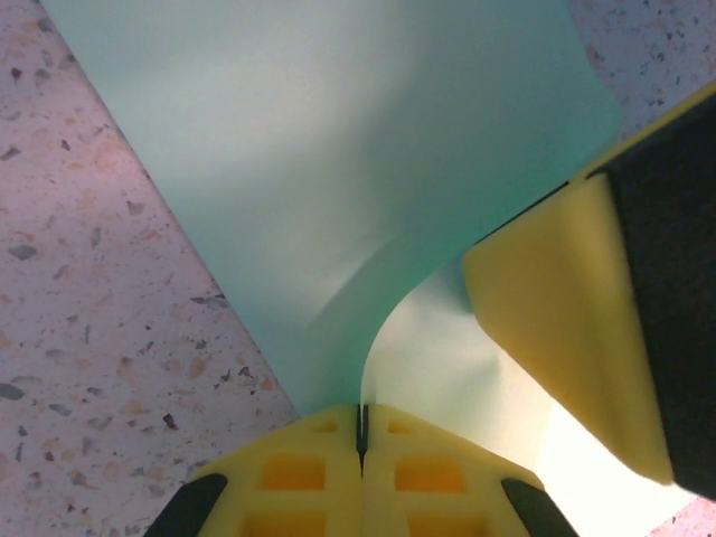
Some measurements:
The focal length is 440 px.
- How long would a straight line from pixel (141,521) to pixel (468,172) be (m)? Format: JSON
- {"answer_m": 0.100}
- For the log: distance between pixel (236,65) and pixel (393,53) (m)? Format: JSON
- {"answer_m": 0.032}
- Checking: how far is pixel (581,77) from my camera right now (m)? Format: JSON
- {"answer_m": 0.098}
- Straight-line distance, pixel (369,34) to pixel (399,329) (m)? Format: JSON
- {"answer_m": 0.062}
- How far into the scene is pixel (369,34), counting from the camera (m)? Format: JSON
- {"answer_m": 0.088}
